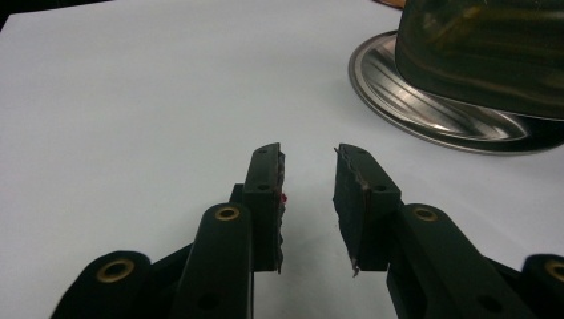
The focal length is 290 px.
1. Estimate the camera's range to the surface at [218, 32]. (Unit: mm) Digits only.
260
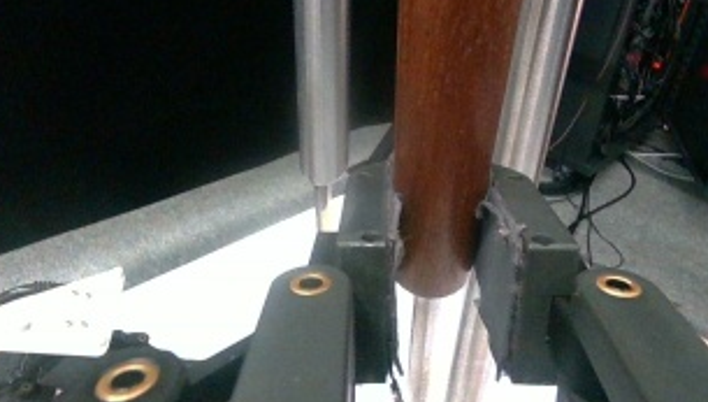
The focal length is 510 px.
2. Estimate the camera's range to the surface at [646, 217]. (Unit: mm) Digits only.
1573
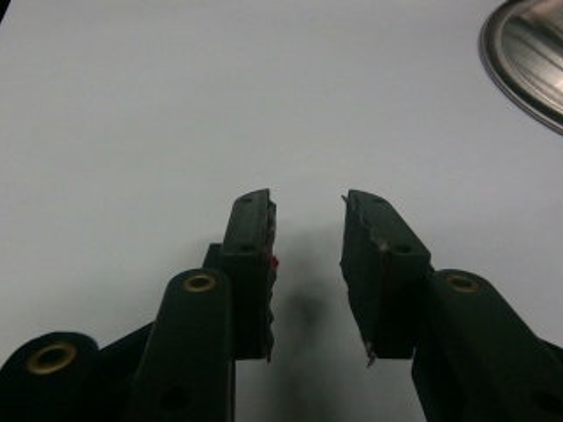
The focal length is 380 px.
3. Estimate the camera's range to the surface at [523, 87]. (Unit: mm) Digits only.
164
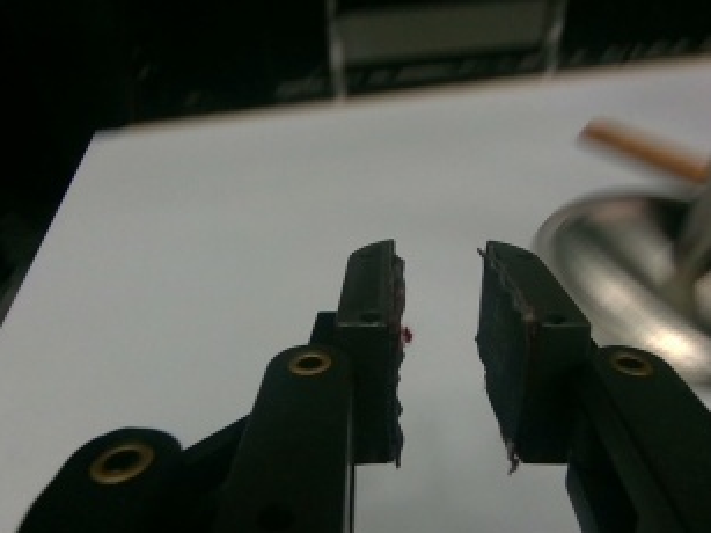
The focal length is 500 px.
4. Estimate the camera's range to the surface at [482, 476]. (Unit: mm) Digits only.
169
